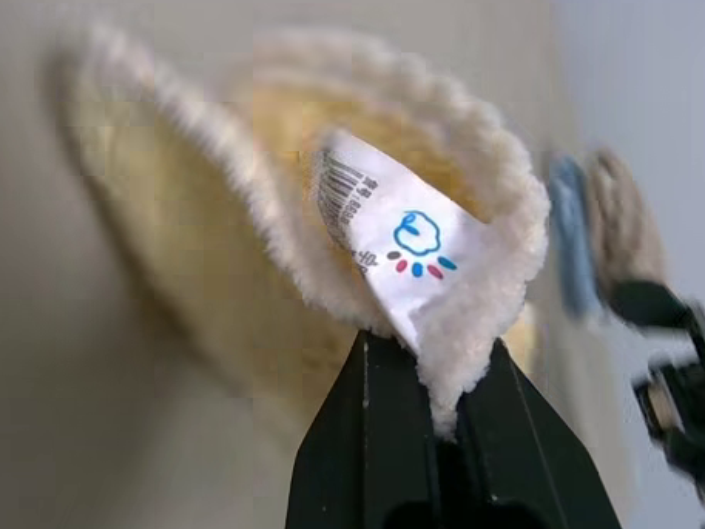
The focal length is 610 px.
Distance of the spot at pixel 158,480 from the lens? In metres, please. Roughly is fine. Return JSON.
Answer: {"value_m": 0.15}
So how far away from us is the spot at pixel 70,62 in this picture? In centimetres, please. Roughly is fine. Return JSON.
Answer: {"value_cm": 14}
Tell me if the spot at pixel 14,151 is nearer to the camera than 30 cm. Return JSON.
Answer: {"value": true}
